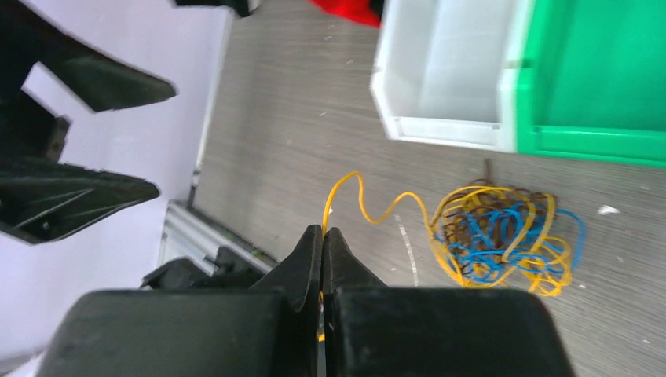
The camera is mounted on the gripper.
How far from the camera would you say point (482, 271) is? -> The depth is 11.8 in.
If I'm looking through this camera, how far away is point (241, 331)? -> 1.3 in from the camera.
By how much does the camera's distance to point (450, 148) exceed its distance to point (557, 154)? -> It's 3.3 in farther away.
